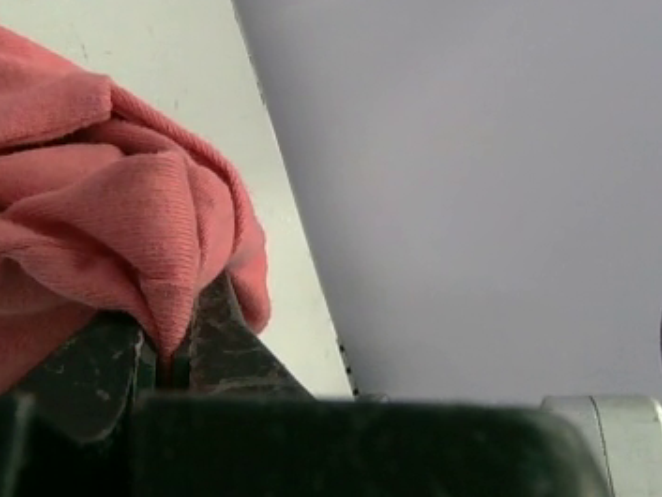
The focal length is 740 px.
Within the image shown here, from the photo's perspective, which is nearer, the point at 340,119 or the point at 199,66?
the point at 199,66

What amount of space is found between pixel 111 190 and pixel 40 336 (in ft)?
0.097

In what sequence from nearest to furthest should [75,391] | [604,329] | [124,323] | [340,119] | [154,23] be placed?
1. [75,391]
2. [124,323]
3. [154,23]
4. [604,329]
5. [340,119]

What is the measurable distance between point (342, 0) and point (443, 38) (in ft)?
0.432

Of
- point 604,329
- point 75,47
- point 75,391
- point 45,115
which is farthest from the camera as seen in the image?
point 604,329

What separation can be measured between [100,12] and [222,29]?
200 mm

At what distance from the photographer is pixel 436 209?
0.893 m

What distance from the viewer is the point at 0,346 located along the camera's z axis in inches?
4.74

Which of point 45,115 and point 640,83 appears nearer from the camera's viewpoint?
point 45,115

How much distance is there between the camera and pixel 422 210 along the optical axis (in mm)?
900

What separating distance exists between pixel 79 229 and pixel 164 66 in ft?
2.164

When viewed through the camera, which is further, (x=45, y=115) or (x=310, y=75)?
(x=310, y=75)

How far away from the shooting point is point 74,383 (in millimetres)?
81

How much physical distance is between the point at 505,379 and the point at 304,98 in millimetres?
411

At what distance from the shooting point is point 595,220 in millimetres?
822

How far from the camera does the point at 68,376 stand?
0.084 metres

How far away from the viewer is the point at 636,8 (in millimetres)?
755

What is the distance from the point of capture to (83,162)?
129 millimetres

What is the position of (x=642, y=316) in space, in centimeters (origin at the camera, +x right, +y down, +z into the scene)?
(31.7, 6.7, 82.6)

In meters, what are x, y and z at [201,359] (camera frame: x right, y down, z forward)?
(-0.016, 0.014, 0.092)

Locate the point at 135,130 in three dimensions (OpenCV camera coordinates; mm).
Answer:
(-37, -23, 137)

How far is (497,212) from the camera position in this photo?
0.864 metres

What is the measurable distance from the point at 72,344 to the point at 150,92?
65.2 centimetres
